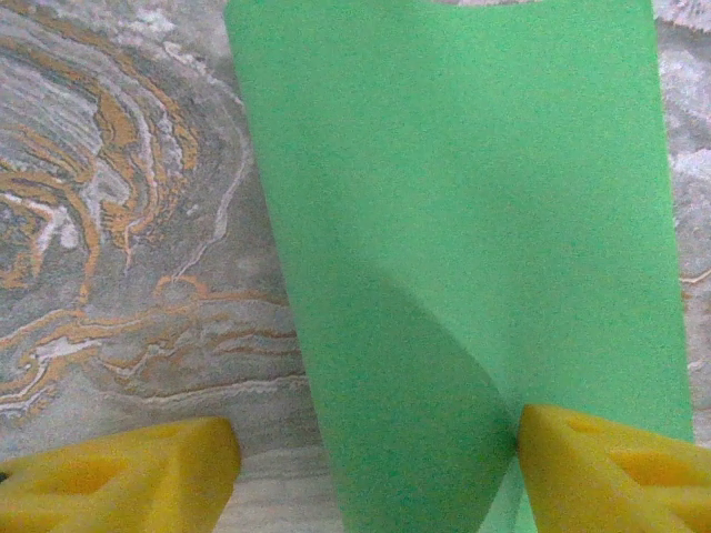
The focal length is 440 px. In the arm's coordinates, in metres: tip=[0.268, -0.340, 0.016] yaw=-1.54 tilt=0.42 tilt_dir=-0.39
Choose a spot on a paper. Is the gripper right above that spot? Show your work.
Paper: at (467, 212)
Where the gripper would land: (367, 431)
Error right in the image ≈ 0.019 m
Error up in the image ≈ 0.046 m
Image right, in the arm's axes = (cos(yaw), sin(yaw)) = (cos(-1.54), sin(-1.54)) = (0.031, -1.000)
Image up, in the arm's axes = (-sin(yaw), cos(yaw)) = (1.000, 0.031)
Move = error right × image right + error up × image up = 0.019 × (0.031, -1.000) + 0.046 × (1.000, 0.031) = (0.047, -0.018) m
New position = tip + move = (0.268, -0.340) + (0.047, -0.018) = (0.315, -0.358) m
Distance to move = √(0.047² + (-0.018)²) = 0.050 m
Lined up (within 0.02 m)? 0.050 ≥ 0.02, so no
